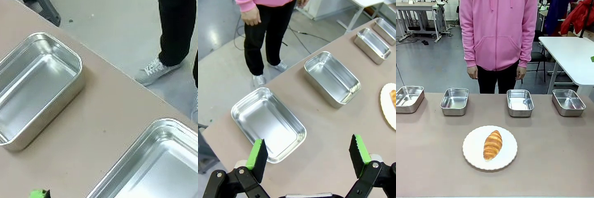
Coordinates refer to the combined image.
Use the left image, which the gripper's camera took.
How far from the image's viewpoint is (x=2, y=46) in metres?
0.61

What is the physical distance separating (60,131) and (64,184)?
8.5 centimetres

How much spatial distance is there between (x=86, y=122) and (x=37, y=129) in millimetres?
77

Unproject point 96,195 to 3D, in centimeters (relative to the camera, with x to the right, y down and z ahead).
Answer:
(-0.4, 12.2, 39.8)

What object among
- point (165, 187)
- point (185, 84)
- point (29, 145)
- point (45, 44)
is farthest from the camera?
point (185, 84)

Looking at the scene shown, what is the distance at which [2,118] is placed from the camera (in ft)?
1.75

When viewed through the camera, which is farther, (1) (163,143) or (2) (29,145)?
(2) (29,145)

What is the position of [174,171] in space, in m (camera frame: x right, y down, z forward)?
(0.106, 0.103, 0.439)

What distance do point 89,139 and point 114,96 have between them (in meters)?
0.08

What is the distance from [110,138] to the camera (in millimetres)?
482

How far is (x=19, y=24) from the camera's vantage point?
628 mm

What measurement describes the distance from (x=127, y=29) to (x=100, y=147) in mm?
1349

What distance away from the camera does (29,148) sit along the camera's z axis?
1.638ft

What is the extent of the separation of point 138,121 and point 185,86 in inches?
42.61

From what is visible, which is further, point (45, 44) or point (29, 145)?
point (45, 44)

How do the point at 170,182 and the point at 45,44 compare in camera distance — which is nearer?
the point at 170,182

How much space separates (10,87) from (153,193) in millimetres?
302

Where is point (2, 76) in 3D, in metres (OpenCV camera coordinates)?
(-0.165, -0.038, 0.536)

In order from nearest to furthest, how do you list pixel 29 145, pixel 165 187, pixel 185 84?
pixel 165 187 < pixel 29 145 < pixel 185 84

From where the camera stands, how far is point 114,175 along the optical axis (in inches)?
16.28

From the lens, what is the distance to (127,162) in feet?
1.38

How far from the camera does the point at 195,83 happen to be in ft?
4.93

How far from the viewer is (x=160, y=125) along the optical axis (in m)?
0.42
